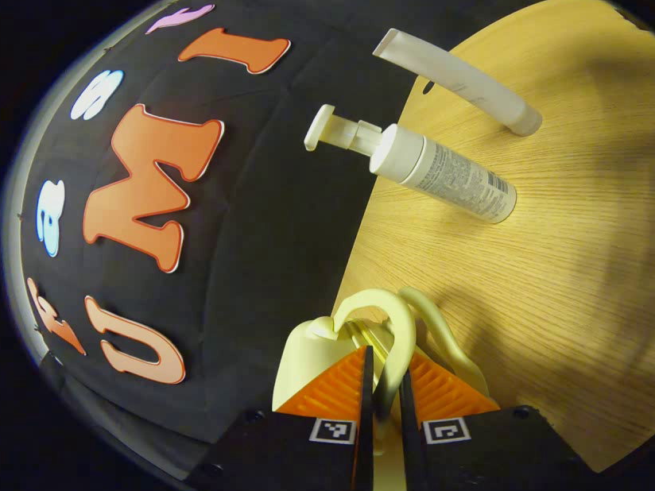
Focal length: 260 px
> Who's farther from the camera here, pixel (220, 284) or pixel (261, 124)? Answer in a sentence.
Pixel (220, 284), it's more distant.
